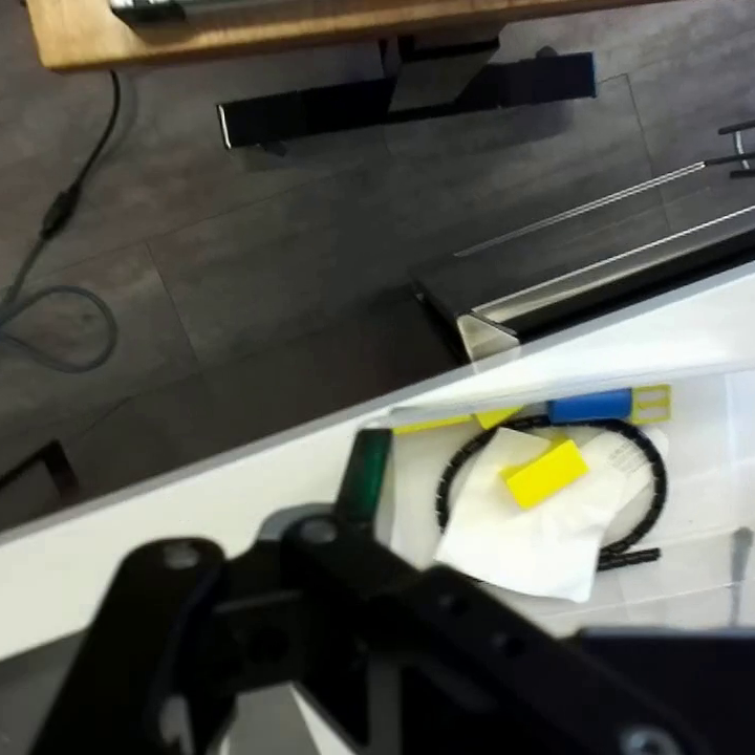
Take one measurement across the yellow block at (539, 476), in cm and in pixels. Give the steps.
Actual size ≈ 6.2 cm
Endpoints: (510, 493), (581, 454)
Size in the image = √((581 − 510)² + (493 − 454)²) = 81 px
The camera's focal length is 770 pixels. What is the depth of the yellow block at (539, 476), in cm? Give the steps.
Distance = focal length × actual size ÷ size in the image = 770 × 6.2 ÷ 81 = 58.9 cm
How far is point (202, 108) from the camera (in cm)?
135.2
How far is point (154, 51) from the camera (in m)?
0.539
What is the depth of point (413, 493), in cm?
60.4
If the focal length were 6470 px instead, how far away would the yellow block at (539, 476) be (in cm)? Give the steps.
Distance = focal length × actual size ÷ size in the image = 6470 × 6.2 ÷ 81 = 495.2 cm
